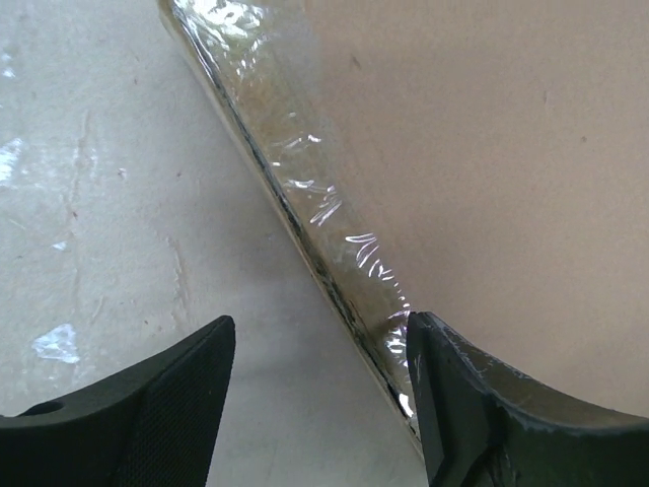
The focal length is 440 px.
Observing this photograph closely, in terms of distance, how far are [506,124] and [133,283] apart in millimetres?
162

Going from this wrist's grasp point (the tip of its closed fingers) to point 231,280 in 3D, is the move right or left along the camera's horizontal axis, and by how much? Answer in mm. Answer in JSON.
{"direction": "left", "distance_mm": 43}

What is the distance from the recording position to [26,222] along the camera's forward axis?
174 mm

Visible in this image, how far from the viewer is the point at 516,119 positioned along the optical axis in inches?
6.01

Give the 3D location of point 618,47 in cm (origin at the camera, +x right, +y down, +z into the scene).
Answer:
(11.3, -7.6, 16.0)

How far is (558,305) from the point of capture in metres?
0.170

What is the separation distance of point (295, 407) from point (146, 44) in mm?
176

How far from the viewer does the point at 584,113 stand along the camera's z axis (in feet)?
0.525

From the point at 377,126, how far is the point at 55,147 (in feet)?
0.407

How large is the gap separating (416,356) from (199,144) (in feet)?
0.400

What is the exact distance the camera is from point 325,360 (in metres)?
0.220

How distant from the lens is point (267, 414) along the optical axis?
21.7 cm

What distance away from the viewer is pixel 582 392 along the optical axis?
0.595ft

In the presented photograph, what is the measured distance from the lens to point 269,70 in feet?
0.419

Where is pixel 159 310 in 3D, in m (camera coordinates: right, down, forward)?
(-0.072, 0.029, 0.194)

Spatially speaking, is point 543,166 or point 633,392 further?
point 633,392

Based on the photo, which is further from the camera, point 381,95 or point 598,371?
point 598,371

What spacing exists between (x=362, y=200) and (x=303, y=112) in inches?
1.30

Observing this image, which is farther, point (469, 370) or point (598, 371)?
point (598, 371)

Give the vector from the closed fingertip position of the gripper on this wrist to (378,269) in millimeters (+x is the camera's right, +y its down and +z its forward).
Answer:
(17, -17, -4)

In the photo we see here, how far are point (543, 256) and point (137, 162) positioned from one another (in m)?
0.166

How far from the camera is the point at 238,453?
0.712 ft

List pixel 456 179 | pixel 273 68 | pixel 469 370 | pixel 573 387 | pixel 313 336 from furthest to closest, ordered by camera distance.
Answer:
pixel 313 336 → pixel 573 387 → pixel 456 179 → pixel 273 68 → pixel 469 370

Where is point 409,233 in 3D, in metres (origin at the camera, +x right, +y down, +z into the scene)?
(0.029, -0.003, 0.147)

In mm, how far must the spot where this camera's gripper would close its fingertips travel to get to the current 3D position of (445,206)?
56

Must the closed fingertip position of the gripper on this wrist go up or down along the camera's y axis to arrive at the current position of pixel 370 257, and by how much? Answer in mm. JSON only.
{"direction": "up", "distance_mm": 21}

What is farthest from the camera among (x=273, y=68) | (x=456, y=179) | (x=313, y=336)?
(x=313, y=336)
